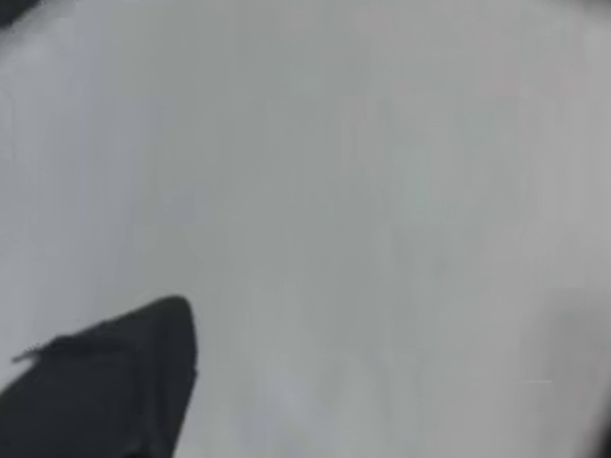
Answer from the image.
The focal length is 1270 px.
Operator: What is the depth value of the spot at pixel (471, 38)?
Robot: 0.279 m.
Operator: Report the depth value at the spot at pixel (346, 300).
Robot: 0.258 m.
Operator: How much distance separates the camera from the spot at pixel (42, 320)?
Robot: 0.241 m.
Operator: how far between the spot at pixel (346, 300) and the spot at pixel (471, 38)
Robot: 0.066 m.
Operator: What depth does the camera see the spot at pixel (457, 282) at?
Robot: 0.265 m.
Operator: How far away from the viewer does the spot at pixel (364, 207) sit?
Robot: 0.264 m.
